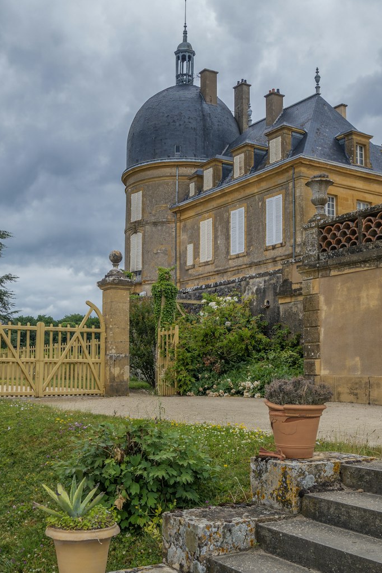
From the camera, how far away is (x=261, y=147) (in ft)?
92.5

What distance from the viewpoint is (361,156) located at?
2598cm

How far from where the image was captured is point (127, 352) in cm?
1394

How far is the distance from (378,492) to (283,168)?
2198 centimetres

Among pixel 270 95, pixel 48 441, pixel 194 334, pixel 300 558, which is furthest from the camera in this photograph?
pixel 270 95

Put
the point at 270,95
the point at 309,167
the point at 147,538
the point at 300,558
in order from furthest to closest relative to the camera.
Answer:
the point at 270,95 > the point at 309,167 > the point at 147,538 > the point at 300,558

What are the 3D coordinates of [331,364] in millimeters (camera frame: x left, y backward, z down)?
(-2533, -11455, 1413)

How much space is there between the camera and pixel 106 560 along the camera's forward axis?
11.8 ft

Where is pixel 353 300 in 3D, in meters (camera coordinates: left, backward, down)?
(-2.83, -11.10, 0.24)

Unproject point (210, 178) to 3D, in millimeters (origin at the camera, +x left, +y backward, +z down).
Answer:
(-910, -30120, -5052)

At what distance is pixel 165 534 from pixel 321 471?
1090 mm

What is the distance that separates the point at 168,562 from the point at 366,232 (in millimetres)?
8327

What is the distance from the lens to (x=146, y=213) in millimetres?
32759

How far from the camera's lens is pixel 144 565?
4009 millimetres

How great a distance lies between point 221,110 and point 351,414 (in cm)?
2798

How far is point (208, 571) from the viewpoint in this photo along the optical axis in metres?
3.62

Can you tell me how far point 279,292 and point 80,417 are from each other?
8.81 meters

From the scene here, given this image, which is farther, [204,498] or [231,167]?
[231,167]

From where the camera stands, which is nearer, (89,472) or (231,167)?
(89,472)

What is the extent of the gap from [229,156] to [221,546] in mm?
29762

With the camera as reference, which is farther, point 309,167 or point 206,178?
point 206,178

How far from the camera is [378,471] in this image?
3.98 metres

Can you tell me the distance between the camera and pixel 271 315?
16.7 metres
